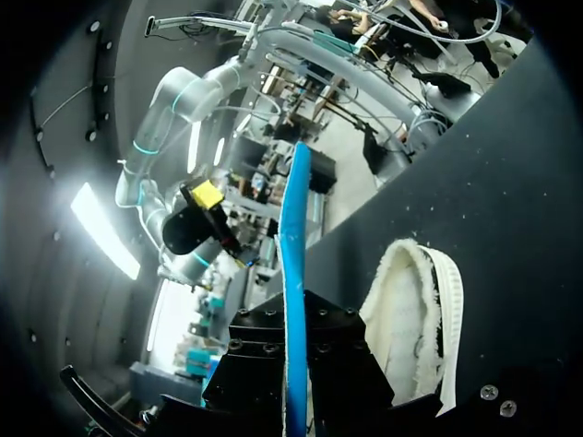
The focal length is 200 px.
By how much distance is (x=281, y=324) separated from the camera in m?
0.08

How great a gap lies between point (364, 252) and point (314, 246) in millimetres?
179

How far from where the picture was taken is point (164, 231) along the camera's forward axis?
0.25m

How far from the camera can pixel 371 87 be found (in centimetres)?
69.2

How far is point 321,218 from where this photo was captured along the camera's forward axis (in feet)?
6.89

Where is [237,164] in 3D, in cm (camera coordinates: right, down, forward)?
(-69.2, -69.3, 236.9)

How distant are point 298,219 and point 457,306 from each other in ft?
0.45

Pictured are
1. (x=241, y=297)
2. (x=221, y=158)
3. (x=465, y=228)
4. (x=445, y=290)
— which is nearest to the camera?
(x=445, y=290)

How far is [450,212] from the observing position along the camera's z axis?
150mm

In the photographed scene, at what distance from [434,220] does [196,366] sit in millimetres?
1977

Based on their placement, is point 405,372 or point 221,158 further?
point 221,158

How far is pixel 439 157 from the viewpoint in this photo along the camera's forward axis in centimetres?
18.0

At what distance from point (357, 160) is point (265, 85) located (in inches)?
157.87

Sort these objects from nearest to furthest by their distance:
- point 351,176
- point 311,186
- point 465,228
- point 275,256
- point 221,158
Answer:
point 465,228 → point 351,176 → point 311,186 → point 275,256 → point 221,158

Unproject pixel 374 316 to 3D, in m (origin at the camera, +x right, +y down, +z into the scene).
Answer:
(0.072, 0.085, 0.142)

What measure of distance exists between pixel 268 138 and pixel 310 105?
1.31 m

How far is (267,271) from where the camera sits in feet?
4.46

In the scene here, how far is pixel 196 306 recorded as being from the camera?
1538mm

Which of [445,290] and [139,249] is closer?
[445,290]

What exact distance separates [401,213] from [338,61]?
79.9cm

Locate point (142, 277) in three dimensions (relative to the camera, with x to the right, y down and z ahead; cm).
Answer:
(-418.3, 159.7, 407.7)

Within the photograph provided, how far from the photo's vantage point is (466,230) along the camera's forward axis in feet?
0.42

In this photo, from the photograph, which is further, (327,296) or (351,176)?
(351,176)
